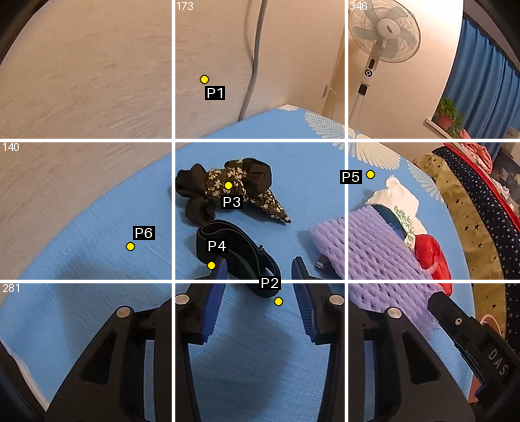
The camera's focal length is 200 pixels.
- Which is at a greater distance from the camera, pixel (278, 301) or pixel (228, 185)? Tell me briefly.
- The farther one is pixel (228, 185).
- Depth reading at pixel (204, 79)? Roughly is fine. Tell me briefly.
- I'd say 7 inches.
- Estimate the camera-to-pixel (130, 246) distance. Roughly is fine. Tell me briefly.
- 5 inches or so.
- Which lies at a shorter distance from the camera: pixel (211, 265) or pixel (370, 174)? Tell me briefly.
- Pixel (211, 265), by the look of it.
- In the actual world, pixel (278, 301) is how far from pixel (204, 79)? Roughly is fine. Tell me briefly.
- Best guess: 9 inches.
